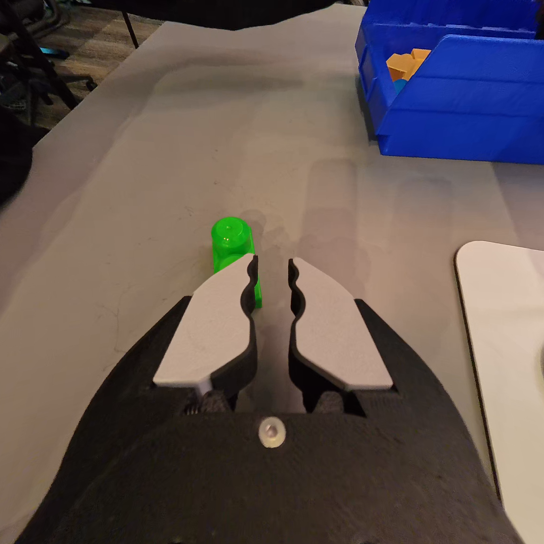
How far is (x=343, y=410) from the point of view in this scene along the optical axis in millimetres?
62

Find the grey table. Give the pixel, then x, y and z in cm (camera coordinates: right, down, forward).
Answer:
[176, 147], at (-10.6, -13.9, 25.4)

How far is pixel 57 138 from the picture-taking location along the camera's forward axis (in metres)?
0.254

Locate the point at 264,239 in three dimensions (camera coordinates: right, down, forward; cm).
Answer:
(-0.7, -2.9, 20.2)

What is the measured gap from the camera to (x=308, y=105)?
298 millimetres

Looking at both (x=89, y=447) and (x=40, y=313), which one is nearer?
(x=89, y=447)

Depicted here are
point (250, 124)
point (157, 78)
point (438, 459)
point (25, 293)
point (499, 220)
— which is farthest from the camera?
point (157, 78)

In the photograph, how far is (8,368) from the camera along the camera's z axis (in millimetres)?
150

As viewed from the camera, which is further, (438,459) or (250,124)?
(250,124)

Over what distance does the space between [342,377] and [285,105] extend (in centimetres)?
33.8

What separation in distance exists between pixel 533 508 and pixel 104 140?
448mm

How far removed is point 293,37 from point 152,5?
0.793ft

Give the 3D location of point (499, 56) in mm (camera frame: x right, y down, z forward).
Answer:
(167, -158, 168)

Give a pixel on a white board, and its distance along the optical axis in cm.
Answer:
(506, 323), 16.9 cm

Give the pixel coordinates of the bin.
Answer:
(471, 118)

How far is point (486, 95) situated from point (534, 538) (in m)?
0.300

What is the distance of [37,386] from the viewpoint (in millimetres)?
146

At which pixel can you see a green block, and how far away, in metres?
(231, 241), 0.156 metres

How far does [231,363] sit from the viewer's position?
0.225 ft

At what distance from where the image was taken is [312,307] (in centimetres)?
9.0

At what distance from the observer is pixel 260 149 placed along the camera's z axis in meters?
0.257
